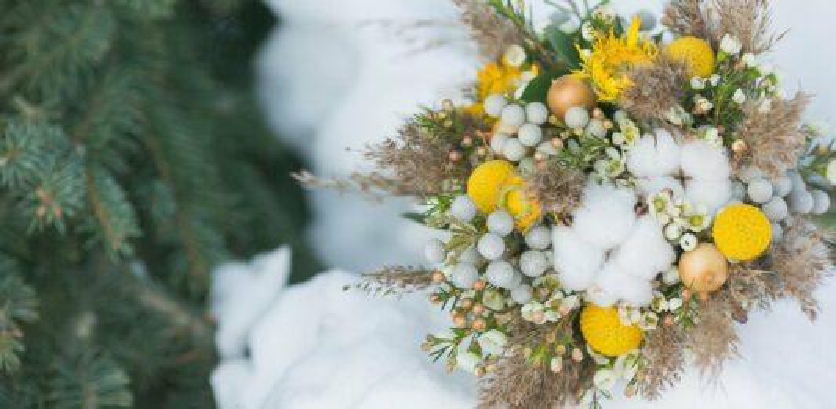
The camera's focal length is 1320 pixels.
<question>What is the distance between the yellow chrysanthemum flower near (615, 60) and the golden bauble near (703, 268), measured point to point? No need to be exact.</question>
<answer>They're about 11 centimeters apart.</answer>
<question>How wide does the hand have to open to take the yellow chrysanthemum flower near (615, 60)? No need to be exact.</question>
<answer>4 centimeters, roughly.</answer>
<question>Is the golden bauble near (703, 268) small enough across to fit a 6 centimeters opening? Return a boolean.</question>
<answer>True</answer>
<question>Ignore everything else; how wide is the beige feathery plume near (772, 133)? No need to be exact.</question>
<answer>4 centimeters wide.</answer>
